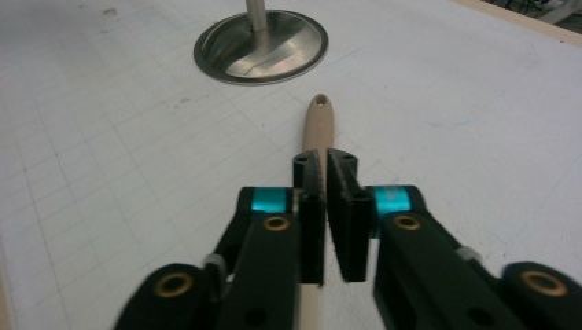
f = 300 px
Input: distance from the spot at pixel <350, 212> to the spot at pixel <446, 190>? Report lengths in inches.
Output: Around 6.3in, point to point.
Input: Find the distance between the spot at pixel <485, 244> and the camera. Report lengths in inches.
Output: 7.0in from the camera.
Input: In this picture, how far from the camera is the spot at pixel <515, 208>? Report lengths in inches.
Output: It's roughly 7.6in from the lens.
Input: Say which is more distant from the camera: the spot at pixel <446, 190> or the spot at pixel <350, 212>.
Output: I'd go with the spot at pixel <446, 190>.
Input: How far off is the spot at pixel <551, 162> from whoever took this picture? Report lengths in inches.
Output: Depth: 8.4in.
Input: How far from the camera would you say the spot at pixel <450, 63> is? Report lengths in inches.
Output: Approximately 11.5in.
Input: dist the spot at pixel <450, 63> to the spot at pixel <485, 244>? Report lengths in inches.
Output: Straight line: 7.4in.
